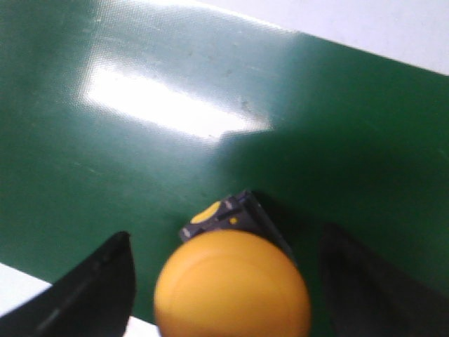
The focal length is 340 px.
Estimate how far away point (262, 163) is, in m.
0.156
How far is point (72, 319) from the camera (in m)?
0.080
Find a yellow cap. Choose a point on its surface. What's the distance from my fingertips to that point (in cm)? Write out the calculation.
Where the fingertips would meet: pixel (231, 255), depth: about 11.7 cm
Yellow cap: pixel (233, 286), depth: about 9.2 cm
Forward = object depth - fingertip depth = 9.2 - 11.7 = -2.5 cm
Right of the fingertips: about 0.0 cm
Down from the fingertips: about 0.1 cm
Total distance = sqrt(forward^2 + right^2 + down^2) = sqrt((-2.5)^2 + 0.0^2 + 0.1^2) = 2.5 cm
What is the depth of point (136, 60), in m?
0.161
